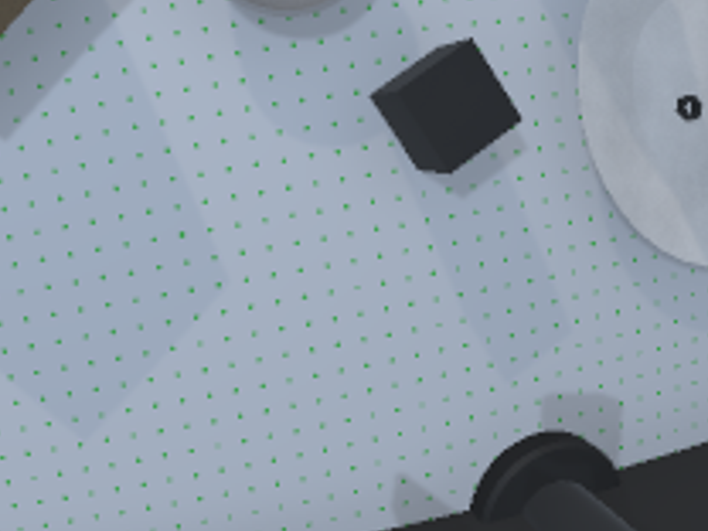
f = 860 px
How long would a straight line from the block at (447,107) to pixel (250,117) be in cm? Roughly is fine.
roughly 9 cm
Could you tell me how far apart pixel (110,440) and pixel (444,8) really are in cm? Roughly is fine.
roughly 27 cm
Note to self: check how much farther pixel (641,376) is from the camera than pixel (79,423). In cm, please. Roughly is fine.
roughly 8 cm
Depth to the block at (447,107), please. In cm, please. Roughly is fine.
roughly 38 cm
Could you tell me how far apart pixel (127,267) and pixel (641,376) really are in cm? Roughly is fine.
roughly 29 cm
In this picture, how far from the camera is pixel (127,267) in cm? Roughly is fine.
roughly 40 cm
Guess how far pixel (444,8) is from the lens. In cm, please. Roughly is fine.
roughly 42 cm
